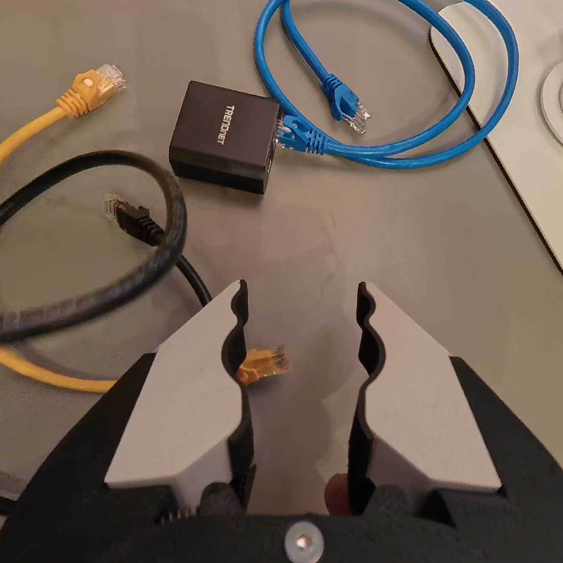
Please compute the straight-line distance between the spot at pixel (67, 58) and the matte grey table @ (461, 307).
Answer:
About 27.9 cm.
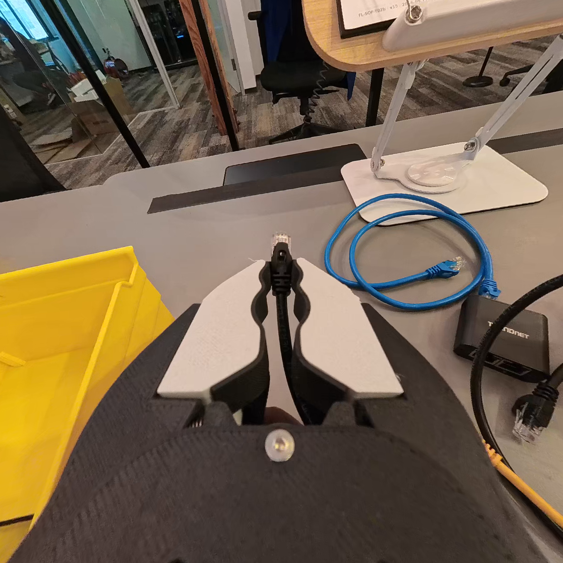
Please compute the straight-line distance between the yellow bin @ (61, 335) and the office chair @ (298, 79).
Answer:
About 164.3 cm.
